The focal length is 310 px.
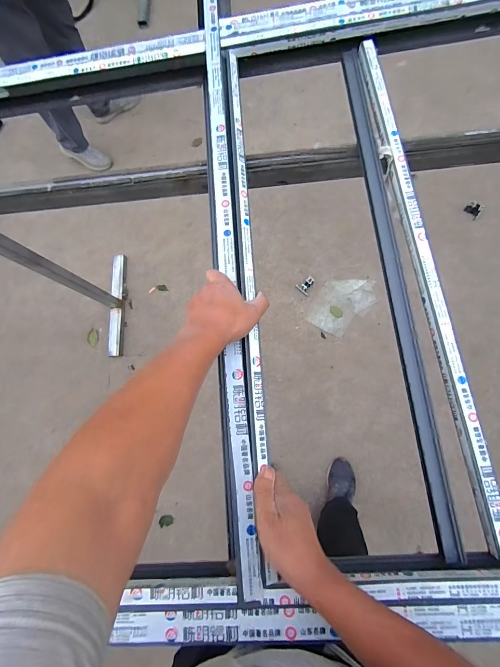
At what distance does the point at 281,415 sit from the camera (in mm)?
1329

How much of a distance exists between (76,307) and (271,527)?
1.488 meters

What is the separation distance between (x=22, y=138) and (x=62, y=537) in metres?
2.310

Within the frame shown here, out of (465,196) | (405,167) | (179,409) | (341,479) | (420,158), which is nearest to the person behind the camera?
(179,409)

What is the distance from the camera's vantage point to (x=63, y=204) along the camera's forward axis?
0.657 meters

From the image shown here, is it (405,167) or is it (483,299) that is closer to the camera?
(405,167)

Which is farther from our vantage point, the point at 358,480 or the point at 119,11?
the point at 119,11

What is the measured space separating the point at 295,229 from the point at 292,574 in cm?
131.1

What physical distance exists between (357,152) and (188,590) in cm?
75.6

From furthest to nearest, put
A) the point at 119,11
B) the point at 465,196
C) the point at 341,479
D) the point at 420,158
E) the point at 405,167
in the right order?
1. the point at 119,11
2. the point at 465,196
3. the point at 341,479
4. the point at 420,158
5. the point at 405,167

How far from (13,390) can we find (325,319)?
1.552 m

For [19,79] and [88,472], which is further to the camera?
[19,79]

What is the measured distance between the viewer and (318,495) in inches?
49.66

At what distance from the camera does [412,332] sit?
48.5 cm

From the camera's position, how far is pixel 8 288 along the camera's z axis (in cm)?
149.0

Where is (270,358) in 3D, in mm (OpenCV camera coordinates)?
(88, 106, 1316)

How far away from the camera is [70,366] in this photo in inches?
59.56

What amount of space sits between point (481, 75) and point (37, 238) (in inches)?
93.29

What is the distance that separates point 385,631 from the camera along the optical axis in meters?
0.298

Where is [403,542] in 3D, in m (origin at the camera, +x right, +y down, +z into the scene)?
(0.585, 0.796, 1.173)

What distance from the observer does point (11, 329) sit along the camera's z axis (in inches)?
58.83

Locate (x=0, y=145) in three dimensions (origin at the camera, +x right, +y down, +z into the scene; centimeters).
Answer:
(-141.3, -106.6, 174.4)

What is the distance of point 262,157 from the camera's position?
0.609 m
